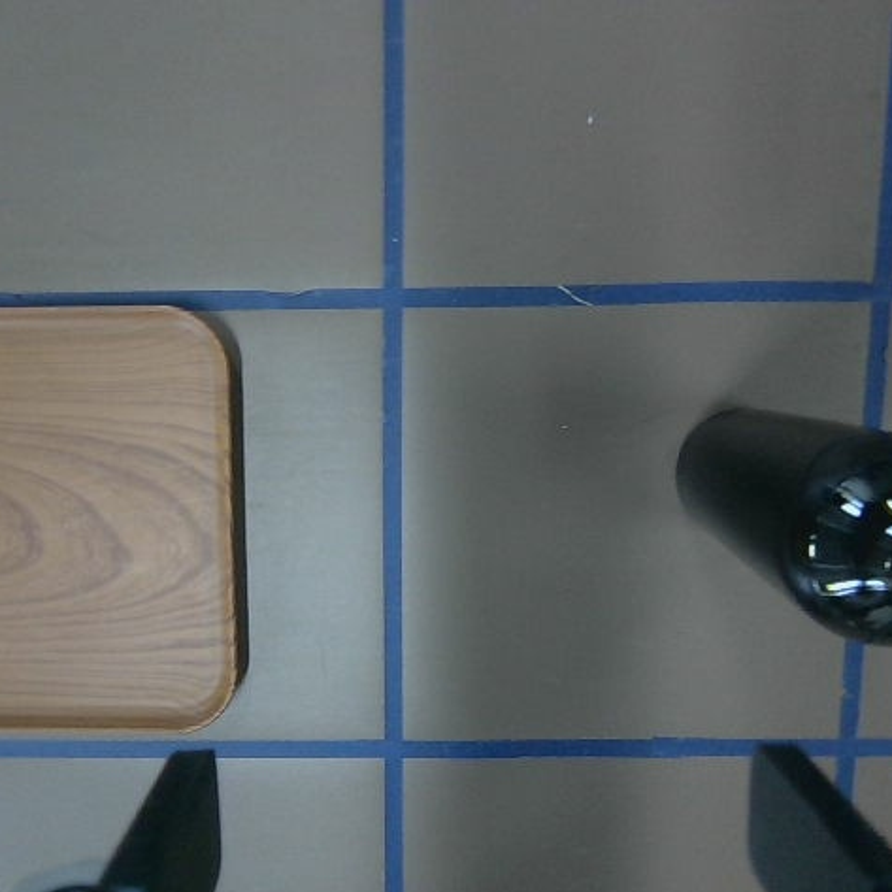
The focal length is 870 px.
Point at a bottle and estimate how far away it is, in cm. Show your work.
Pixel: (877, 527)
Edges: (831, 626), (863, 429)
Size in the image = √((863 - 831)² + (626 - 429)²) = 200 px
Actual size ≈ 7.0 cm
Distance from the camera = focal length · actual size / size in the image = 870 · 7.0 / 200 = 30.4 cm
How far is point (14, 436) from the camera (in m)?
0.46
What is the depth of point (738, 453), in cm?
37.2
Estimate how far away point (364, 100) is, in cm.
42.9
